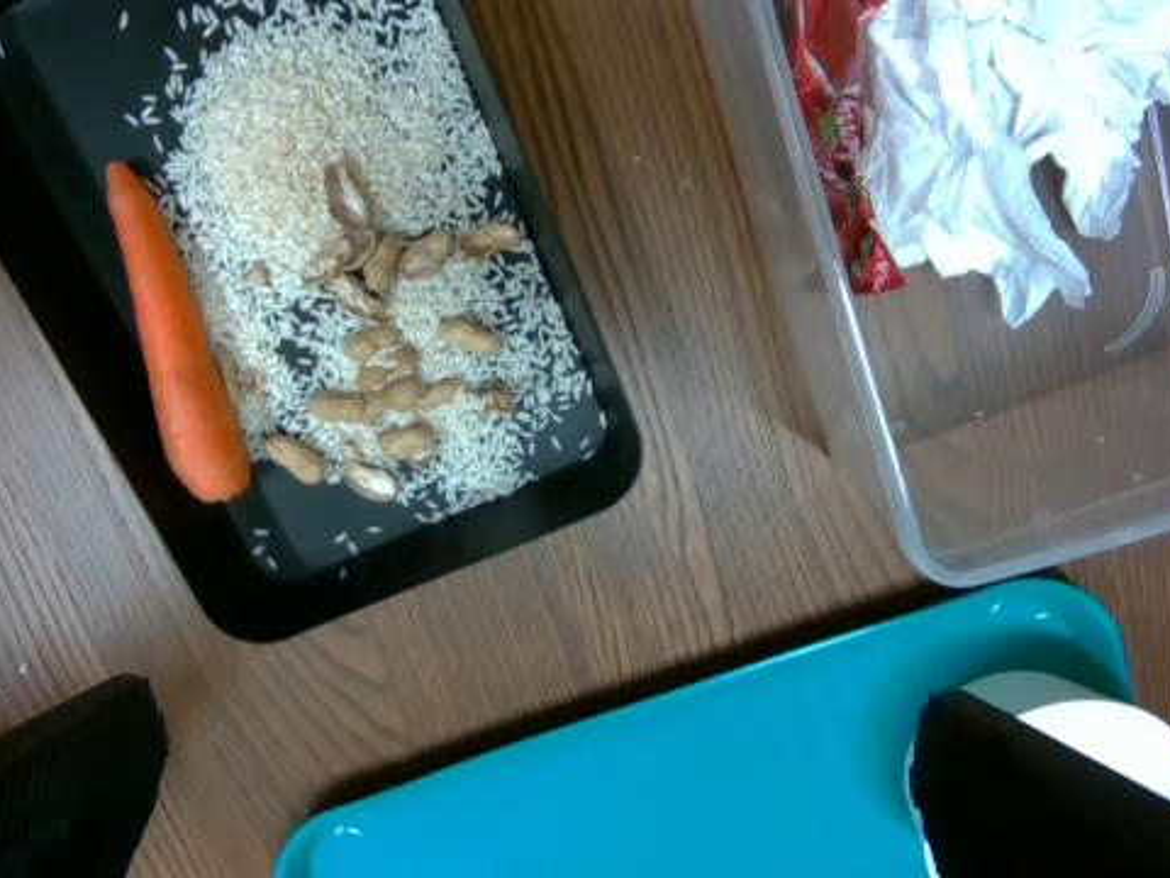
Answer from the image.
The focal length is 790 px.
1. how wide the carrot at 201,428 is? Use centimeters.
2.3 cm
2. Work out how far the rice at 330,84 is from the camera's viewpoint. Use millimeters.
297 mm
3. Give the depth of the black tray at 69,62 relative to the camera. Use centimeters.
29.3 cm
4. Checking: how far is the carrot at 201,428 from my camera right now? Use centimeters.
30.9 cm
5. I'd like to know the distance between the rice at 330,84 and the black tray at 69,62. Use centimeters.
9.7 cm
